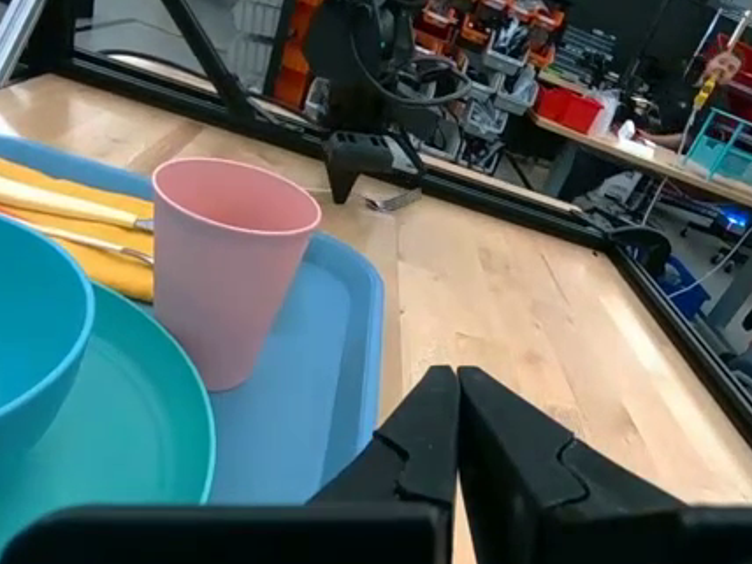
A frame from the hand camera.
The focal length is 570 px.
How long is it, the cup? Give it in cm. Roughly is fine.
approximately 10 centimeters

Which sits further from the lens, the knife near (16, 194) or the cup?
the knife

Exceeds 5 centimeters in width: the cup? Return a boolean.
true

Distance of the yellow napkin from the lens? Give it in cm. Roughly is fine.
approximately 35 centimeters

